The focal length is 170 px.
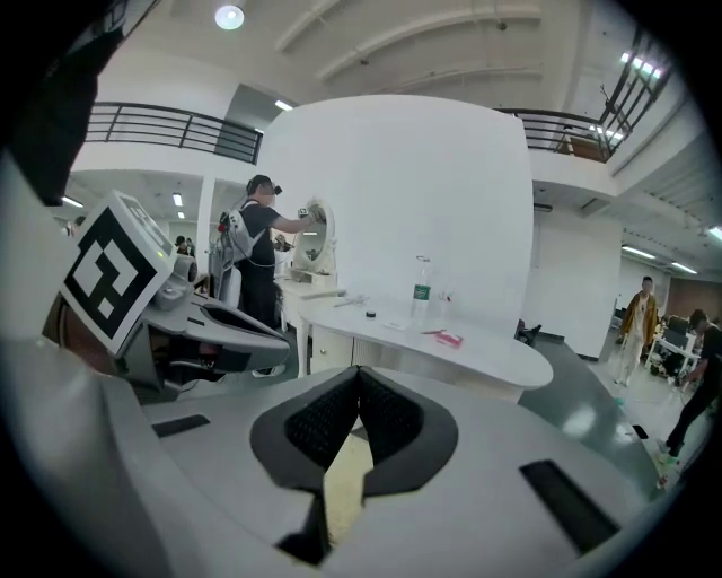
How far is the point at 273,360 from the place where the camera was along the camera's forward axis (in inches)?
5.49

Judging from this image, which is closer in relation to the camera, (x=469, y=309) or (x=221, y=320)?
(x=221, y=320)

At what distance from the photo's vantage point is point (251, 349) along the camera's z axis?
0.398 feet

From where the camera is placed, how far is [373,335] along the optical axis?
24.50 inches

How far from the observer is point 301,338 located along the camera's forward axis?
3.906 feet

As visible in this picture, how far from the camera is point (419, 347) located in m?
0.554

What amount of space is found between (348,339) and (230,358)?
0.648m

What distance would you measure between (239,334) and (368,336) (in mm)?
536

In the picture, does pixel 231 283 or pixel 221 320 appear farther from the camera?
pixel 231 283

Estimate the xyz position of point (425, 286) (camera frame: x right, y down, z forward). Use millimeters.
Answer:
(344, 3, 876)

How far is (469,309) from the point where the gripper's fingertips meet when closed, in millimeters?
935

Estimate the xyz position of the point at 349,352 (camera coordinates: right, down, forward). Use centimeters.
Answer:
(-5.6, 30.6, 74.2)

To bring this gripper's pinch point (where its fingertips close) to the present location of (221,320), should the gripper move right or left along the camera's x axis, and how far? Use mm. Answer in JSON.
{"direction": "left", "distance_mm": 138}

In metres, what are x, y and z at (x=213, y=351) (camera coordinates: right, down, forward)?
(-0.117, 0.052, 0.105)

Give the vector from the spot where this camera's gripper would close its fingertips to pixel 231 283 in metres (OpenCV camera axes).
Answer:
(-0.880, -0.064, 0.892)

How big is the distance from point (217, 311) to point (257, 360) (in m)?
0.071

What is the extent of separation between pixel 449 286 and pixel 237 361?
96.5cm

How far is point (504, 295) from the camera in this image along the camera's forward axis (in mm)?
719

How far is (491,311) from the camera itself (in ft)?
2.495

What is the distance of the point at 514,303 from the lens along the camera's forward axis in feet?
2.272

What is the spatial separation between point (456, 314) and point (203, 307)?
1.011 metres

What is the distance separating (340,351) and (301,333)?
0.563m

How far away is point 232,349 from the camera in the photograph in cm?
11.1
